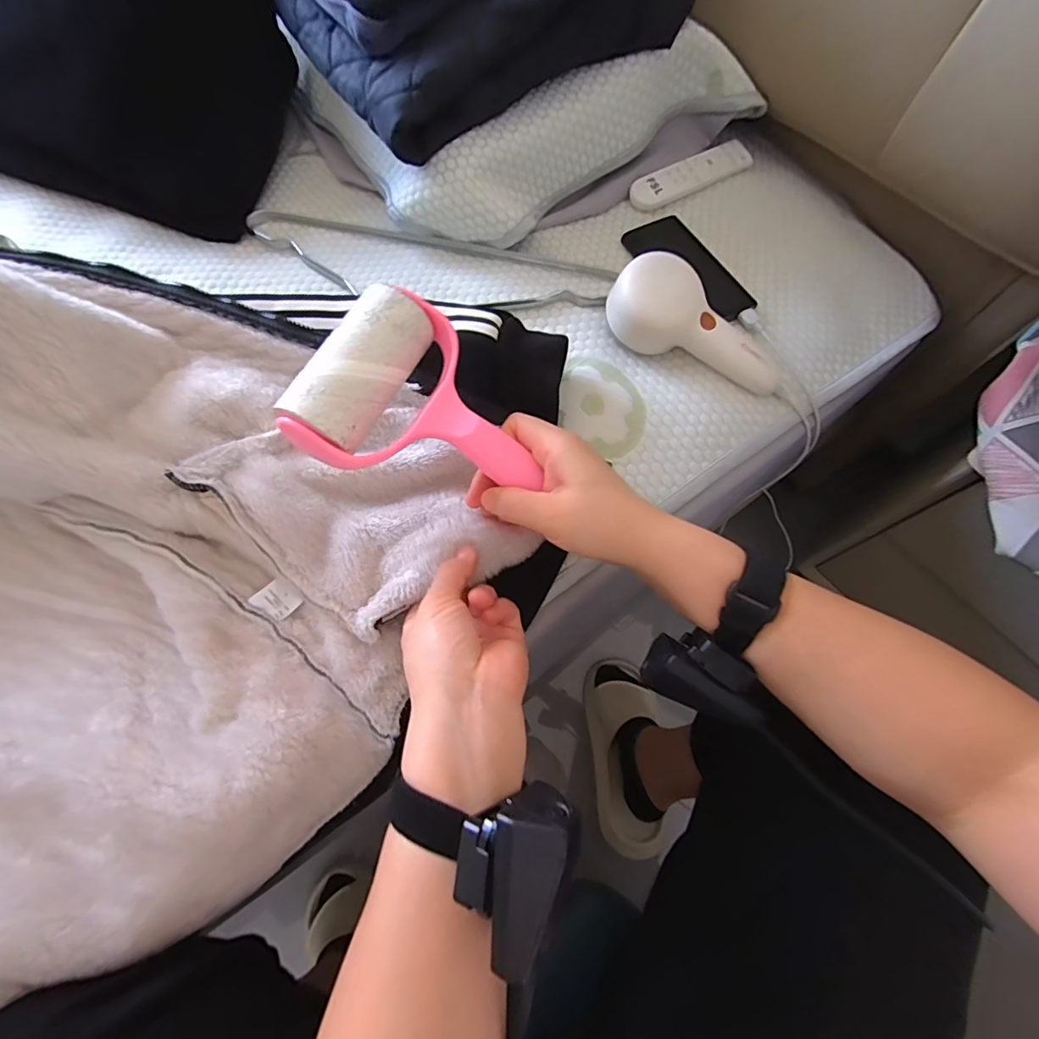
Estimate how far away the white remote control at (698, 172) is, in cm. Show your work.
Opposite edges: (630, 202), (748, 151)
Physical size across the view ≈ 14.5 cm
Size in the image = sqrt((748 - 630)^2 + (202 - 151)^2) = 129 px
Focal length ≈ 490 px
Depth = focal length * physical size / size in the image = 490 * 14.5 / 129 = 55.1 cm
